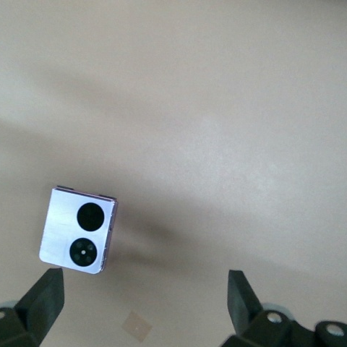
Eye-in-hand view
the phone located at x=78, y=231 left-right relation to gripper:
left
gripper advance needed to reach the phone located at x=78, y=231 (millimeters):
148
